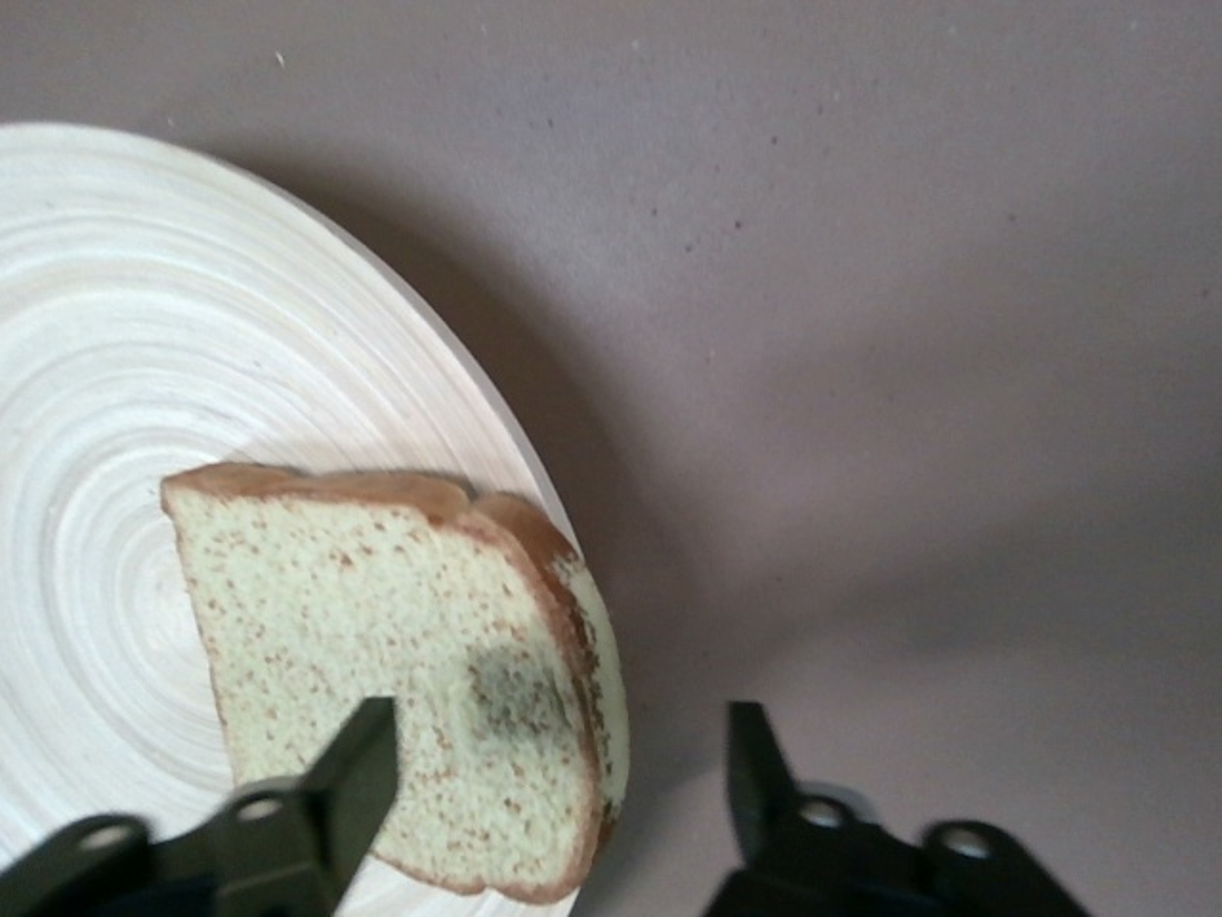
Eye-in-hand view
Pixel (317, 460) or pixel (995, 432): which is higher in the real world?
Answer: pixel (317, 460)
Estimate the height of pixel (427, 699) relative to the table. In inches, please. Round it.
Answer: around 2 inches
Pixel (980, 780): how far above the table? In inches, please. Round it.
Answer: around 0 inches
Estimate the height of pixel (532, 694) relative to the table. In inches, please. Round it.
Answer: around 2 inches
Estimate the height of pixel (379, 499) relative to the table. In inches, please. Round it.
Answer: around 2 inches
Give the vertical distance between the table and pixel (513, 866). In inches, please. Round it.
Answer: around 2 inches
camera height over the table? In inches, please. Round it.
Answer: around 8 inches
